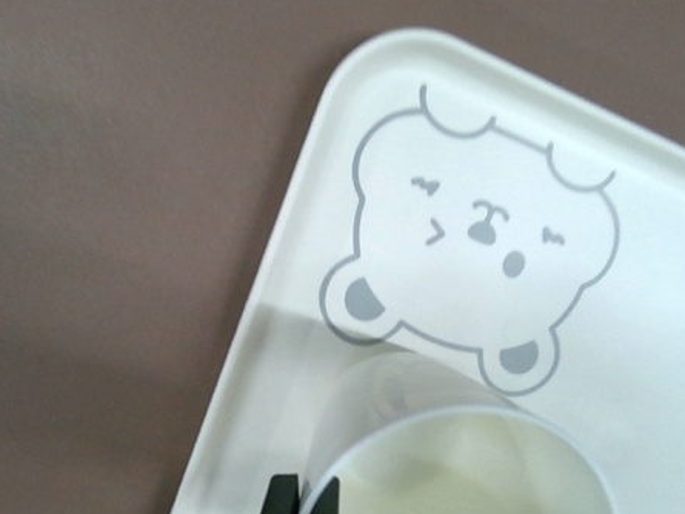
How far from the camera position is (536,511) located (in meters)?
0.173

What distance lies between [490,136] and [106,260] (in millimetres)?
135

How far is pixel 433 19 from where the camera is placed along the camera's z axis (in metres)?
0.207

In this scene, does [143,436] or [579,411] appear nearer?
[143,436]

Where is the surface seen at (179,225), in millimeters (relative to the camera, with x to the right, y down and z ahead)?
(-54, -10, 198)

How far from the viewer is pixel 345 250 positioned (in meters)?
0.203

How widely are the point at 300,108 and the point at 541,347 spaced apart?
12.1cm

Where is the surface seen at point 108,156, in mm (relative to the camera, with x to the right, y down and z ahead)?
(-75, -32, 193)

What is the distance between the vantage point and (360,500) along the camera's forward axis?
205mm

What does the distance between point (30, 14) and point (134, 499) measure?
161 mm

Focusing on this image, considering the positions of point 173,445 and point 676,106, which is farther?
point 676,106

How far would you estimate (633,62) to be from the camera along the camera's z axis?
21.9 cm

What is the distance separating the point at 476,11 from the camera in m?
0.209

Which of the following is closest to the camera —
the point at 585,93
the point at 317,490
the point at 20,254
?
the point at 317,490

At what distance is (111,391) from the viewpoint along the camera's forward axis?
0.198 meters

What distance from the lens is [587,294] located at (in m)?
0.220

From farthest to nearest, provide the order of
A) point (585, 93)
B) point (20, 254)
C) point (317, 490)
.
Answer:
point (585, 93)
point (20, 254)
point (317, 490)

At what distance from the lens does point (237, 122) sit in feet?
0.652

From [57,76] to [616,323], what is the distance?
21.1 cm

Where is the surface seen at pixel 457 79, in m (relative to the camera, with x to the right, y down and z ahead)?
(0.038, -0.059, 0.204)

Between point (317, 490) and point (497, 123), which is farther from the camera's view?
point (497, 123)

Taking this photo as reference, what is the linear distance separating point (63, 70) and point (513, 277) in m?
0.164

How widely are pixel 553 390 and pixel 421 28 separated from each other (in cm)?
13.8
